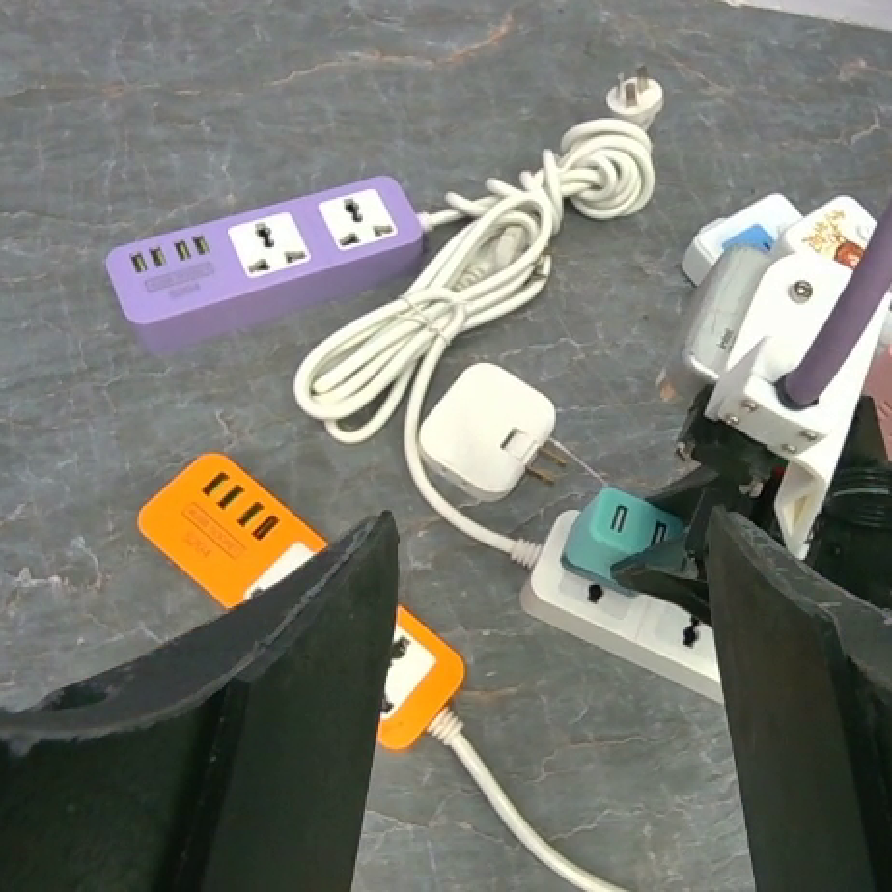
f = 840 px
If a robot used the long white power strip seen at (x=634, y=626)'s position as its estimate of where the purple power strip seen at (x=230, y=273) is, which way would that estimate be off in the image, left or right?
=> Right
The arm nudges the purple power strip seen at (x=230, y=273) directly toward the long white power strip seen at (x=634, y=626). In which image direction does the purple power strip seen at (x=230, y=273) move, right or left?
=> Right
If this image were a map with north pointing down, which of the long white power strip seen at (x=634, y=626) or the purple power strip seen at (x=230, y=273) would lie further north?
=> The long white power strip
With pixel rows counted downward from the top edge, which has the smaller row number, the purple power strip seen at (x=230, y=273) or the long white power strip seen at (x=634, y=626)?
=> The purple power strip
